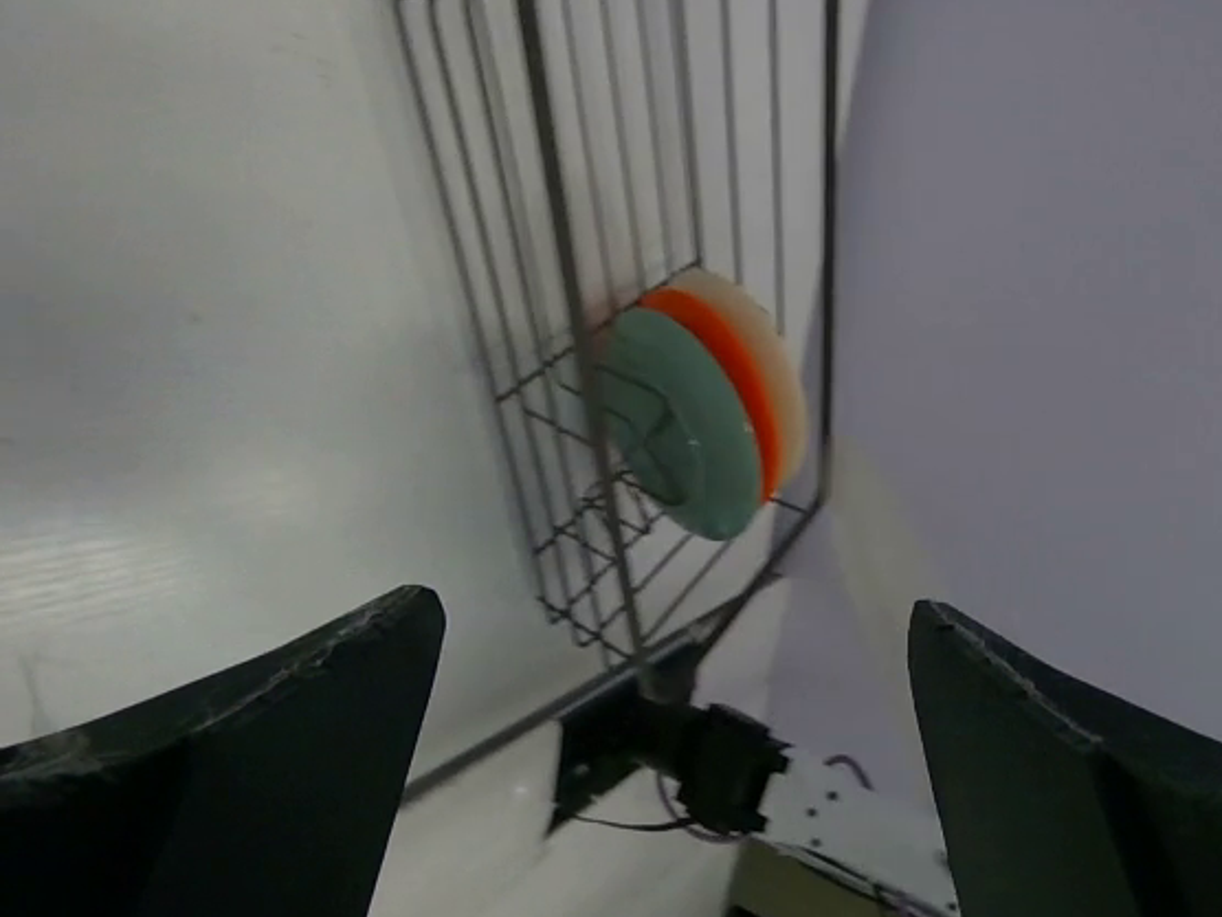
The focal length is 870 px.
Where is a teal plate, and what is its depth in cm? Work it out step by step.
Pixel: (675, 416)
Opposite edges: (615, 321), (744, 526)
Apparent span = √((744 − 615)² + (526 − 321)²) = 242 px
Real span ≈ 14.4 cm
Depth = focal length × real span ÷ apparent span = 870 × 14.4 ÷ 242 = 51.8 cm
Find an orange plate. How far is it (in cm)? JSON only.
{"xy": [682, 306], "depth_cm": 50.3}
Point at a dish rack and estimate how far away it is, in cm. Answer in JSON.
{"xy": [627, 130], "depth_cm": 51.9}
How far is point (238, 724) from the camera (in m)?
0.088
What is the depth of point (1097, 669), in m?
0.814
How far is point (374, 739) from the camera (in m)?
0.123
